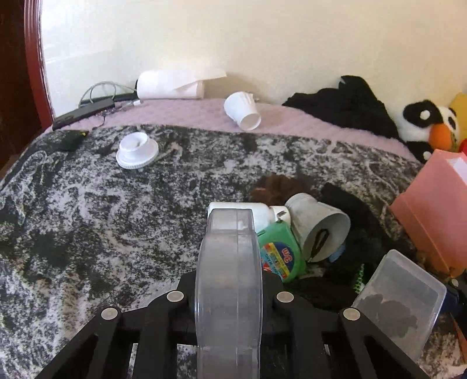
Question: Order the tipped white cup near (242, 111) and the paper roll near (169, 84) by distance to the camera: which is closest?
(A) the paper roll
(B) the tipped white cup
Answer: (B) the tipped white cup

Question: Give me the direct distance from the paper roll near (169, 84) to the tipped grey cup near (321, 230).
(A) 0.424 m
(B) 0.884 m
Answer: (A) 0.424 m

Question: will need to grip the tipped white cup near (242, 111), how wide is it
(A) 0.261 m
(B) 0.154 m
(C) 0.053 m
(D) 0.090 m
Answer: (C) 0.053 m

